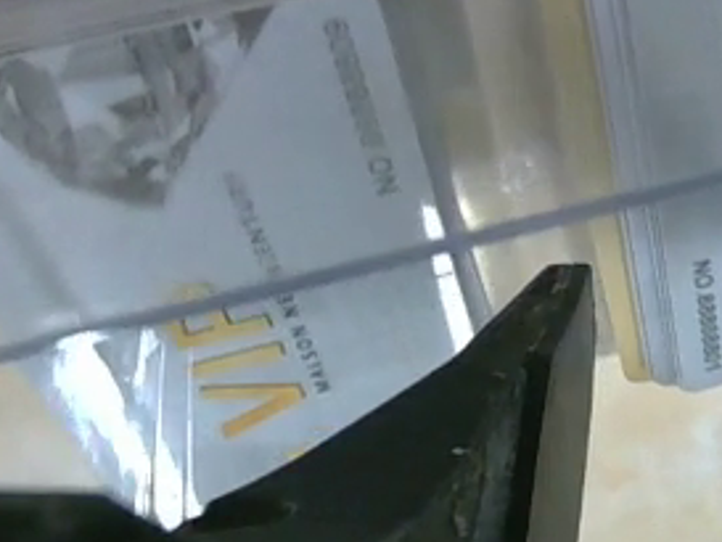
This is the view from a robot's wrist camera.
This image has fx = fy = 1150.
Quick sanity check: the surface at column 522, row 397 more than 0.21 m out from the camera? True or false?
False.
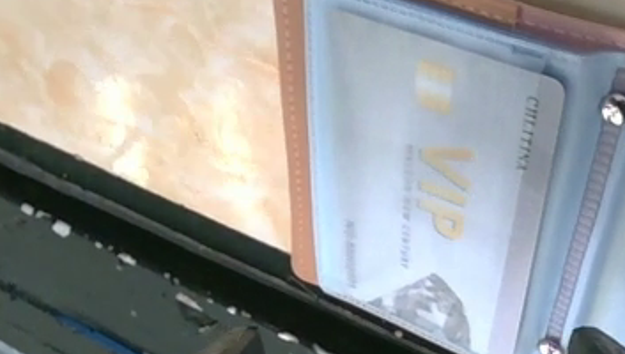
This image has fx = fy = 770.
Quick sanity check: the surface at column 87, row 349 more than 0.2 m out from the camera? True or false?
True.
